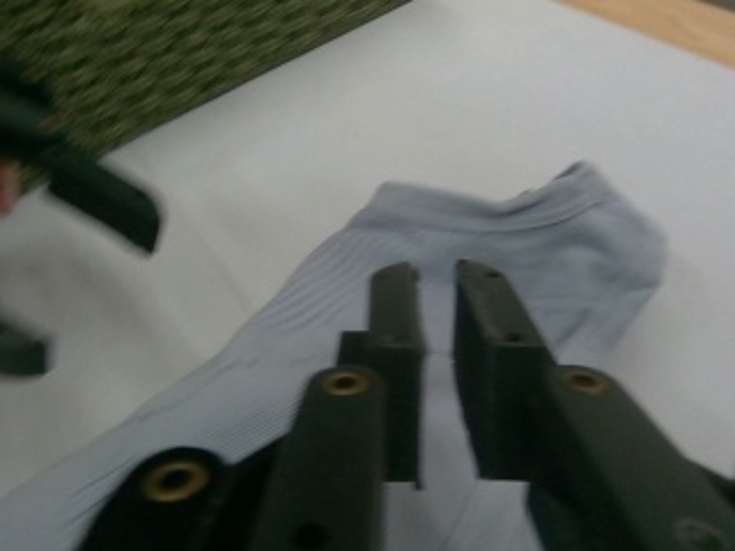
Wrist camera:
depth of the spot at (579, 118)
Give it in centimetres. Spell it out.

twenty-eight centimetres

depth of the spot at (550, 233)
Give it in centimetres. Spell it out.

twenty centimetres

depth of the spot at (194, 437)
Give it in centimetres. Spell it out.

twenty centimetres

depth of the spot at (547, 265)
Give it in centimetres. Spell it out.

twenty centimetres

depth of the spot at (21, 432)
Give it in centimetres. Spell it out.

twenty-one centimetres

